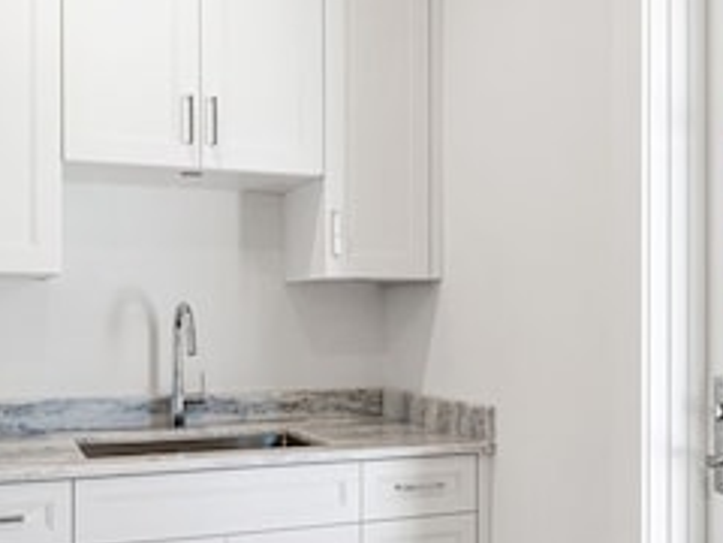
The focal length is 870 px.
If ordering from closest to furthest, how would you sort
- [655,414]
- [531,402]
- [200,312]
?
[655,414], [531,402], [200,312]

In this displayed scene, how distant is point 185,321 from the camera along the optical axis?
2.73 metres

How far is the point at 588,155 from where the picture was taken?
2.13 meters

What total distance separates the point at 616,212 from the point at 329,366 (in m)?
1.27

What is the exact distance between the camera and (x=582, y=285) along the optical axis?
2.13 meters

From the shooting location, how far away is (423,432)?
2.67 metres

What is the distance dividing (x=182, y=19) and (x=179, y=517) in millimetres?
1374

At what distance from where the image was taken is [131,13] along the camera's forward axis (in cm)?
242

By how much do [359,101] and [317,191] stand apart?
1.00ft

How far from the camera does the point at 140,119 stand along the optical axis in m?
2.43

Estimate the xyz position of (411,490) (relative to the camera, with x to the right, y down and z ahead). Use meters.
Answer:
(0.13, 0.61, 2.40)

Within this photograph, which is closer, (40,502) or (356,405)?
(40,502)

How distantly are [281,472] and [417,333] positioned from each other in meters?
0.82

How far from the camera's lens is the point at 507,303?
7.93 ft

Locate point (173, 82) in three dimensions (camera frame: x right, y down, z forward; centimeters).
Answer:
(-54, -53, 247)

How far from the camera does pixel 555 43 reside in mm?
2274

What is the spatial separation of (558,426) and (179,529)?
3.22 ft

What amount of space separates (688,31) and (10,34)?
1.67 m

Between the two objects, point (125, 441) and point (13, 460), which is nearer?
point (13, 460)

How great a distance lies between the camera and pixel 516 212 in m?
2.41

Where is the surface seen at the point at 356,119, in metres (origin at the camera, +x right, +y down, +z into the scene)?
(-0.02, -0.46, 2.71)

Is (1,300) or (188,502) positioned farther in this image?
(1,300)

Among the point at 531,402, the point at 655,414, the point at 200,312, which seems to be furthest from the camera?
the point at 200,312
